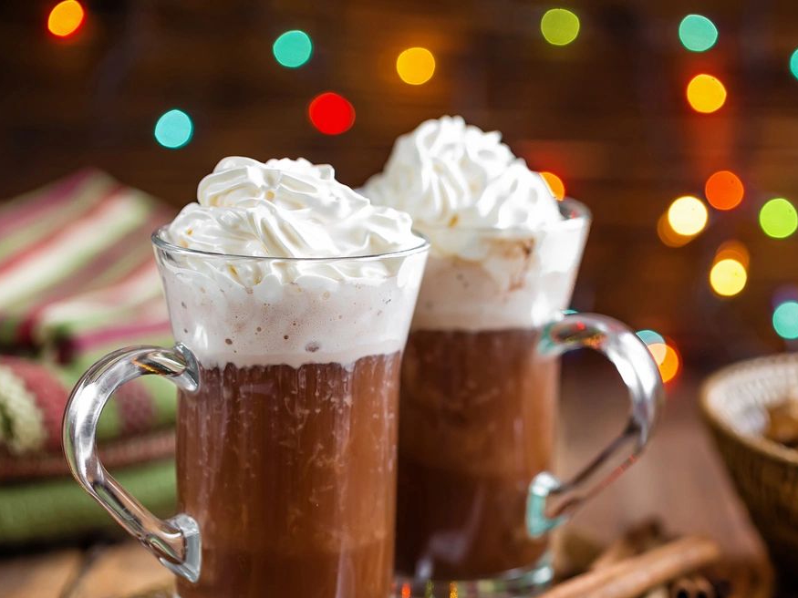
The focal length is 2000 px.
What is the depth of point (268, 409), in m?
0.626
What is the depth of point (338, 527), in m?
0.642
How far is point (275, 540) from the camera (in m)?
0.635
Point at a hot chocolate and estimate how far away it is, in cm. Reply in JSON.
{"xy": [274, 415], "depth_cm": 62.6}
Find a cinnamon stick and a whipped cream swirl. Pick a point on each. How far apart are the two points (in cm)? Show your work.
Cinnamon stick: pixel (608, 590), depth ≈ 70.7 cm
Whipped cream swirl: pixel (290, 269), depth ≈ 60.6 cm
Offset across the image ≈ 14.9 cm
Depth offset = 70.7 − 60.6 = 10.1 cm
Distance = √(offset across the image² + depth offset²) = √(14.9² + 10.1²) = 18.0 cm
